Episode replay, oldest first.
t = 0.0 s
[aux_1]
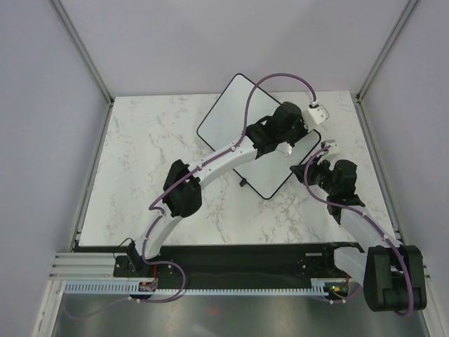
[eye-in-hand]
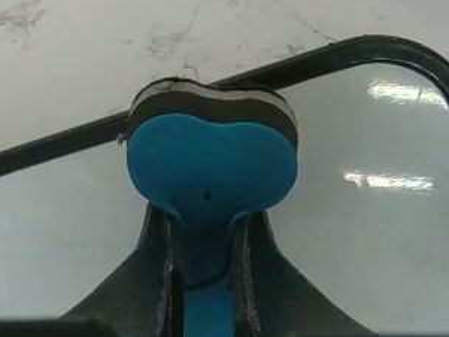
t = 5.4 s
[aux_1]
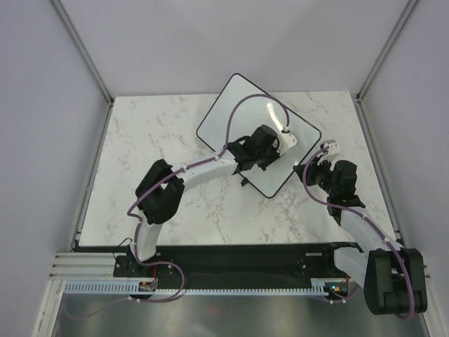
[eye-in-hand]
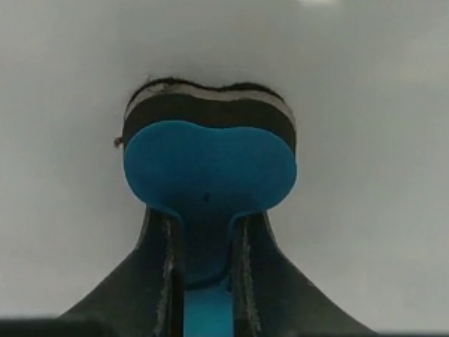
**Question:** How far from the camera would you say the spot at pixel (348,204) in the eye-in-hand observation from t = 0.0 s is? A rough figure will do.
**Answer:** Roughly 16 cm.

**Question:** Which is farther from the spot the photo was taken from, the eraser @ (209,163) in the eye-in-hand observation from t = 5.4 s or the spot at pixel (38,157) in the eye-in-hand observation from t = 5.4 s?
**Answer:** The spot at pixel (38,157) in the eye-in-hand observation from t = 5.4 s.

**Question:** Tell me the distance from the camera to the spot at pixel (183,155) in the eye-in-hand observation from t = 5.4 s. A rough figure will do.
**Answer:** Approximately 12 cm.

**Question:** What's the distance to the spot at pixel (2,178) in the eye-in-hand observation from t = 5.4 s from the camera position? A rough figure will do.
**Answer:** Depth: 15 cm.

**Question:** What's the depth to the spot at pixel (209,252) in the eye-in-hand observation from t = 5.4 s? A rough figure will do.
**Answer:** It's roughly 13 cm from the lens.

